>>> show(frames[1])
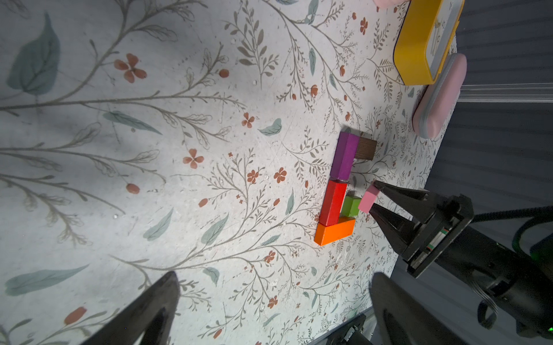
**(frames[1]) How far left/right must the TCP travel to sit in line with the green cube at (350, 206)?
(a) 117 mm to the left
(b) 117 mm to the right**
b

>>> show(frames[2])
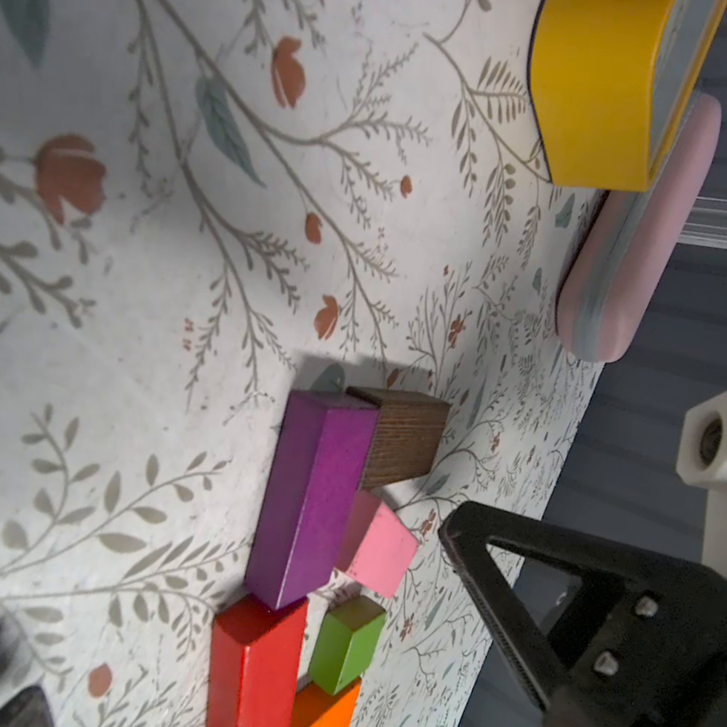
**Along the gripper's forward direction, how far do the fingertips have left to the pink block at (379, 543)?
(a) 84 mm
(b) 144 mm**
a

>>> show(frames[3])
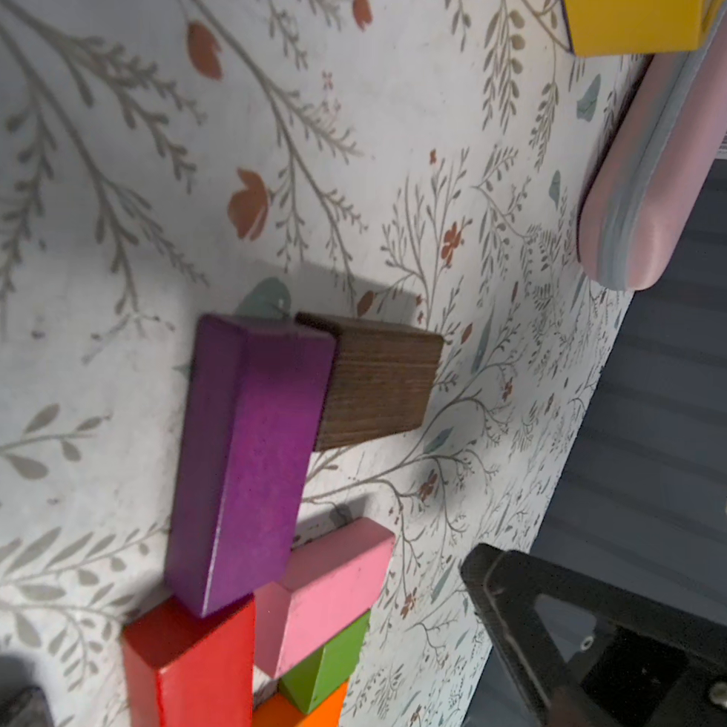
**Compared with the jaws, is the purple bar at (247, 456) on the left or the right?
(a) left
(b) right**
a

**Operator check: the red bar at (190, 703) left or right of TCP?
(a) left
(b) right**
a

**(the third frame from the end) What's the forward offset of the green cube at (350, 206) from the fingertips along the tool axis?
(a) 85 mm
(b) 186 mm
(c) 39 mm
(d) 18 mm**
b

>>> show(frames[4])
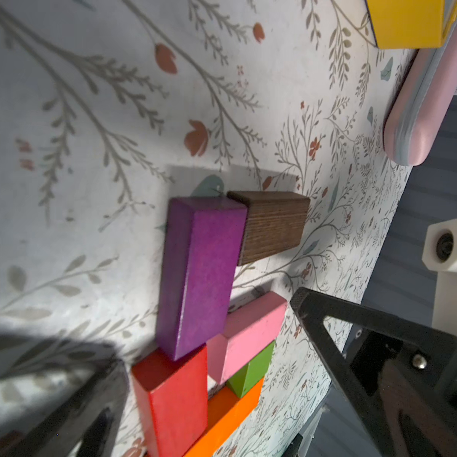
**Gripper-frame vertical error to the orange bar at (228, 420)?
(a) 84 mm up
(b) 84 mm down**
b

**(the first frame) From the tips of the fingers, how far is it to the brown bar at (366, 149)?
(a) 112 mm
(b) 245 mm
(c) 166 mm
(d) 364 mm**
b

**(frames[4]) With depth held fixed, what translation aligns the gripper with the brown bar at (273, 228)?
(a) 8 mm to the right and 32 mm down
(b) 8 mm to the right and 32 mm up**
b

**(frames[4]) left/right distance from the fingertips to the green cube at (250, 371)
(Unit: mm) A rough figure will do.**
4 mm to the left

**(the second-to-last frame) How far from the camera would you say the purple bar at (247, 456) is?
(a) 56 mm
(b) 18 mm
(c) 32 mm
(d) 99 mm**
d

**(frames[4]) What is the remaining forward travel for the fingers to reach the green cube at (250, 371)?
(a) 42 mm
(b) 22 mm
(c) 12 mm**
a

